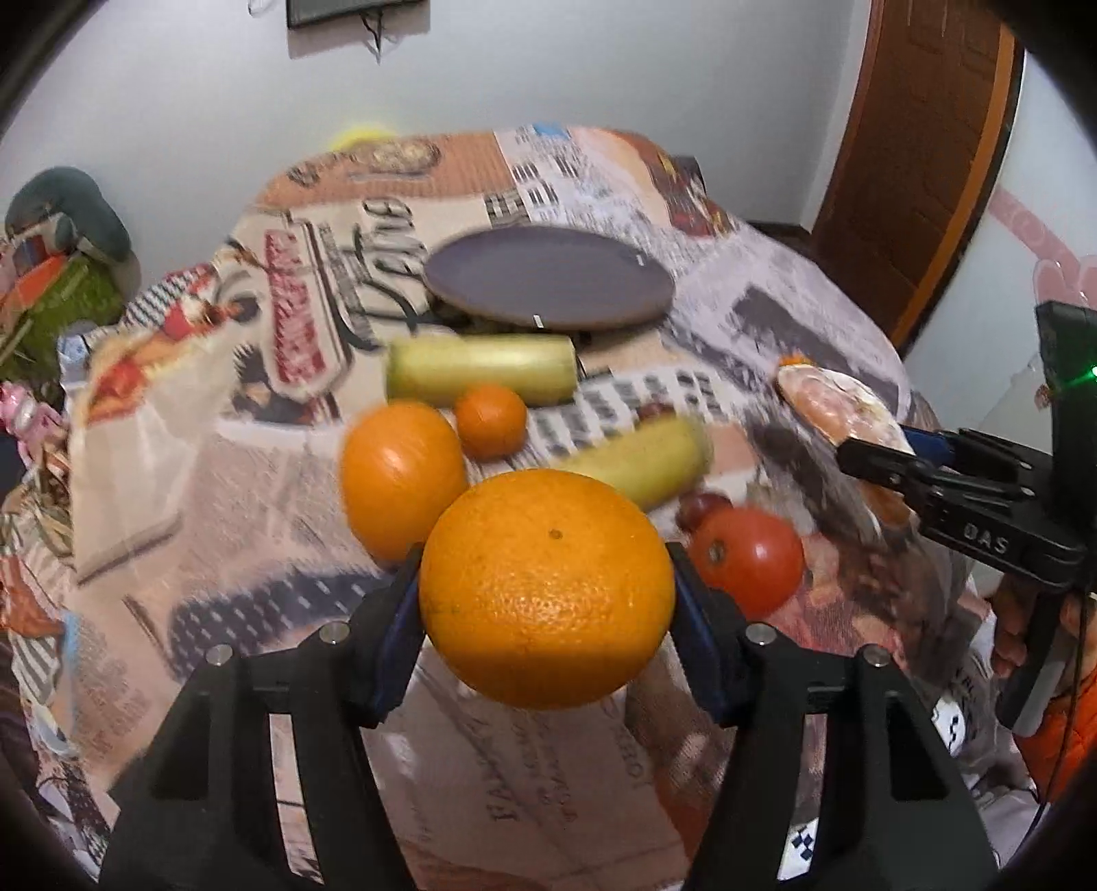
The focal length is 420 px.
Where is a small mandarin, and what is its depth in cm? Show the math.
Location: (490, 420)
Edge pixels: (484, 385), (501, 461)
Size in the image = √((501 - 484)² + (461 - 385)²) = 78 px
True size ≈ 3.8 cm
Depth = focal length × true size / size in the image = 420 × 3.8 / 78 = 20.5 cm
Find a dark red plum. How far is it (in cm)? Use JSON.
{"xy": [702, 508], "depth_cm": 18.1}
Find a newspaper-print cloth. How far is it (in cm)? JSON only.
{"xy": [225, 521], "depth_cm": 16.5}
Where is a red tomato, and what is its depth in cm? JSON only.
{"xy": [746, 559], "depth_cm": 14.0}
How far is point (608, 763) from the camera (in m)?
0.116
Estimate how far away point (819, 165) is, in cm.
147.6
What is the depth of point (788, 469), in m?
0.222
